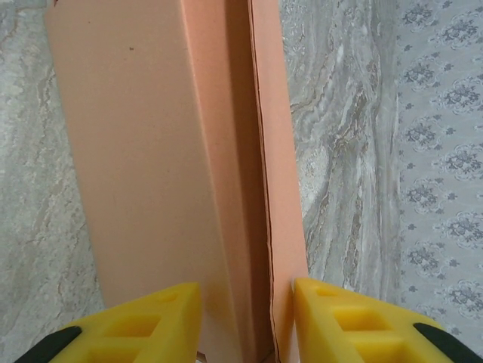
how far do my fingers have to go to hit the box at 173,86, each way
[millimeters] 21 mm left / 60 mm up / 20 mm forward
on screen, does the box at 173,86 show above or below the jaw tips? above
